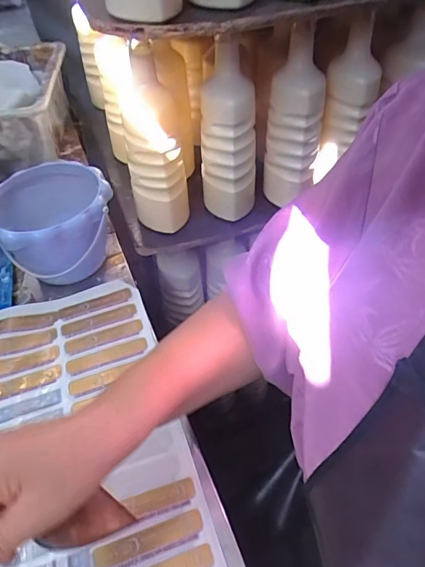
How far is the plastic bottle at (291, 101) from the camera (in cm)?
57.7
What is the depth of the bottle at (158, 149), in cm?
56.4
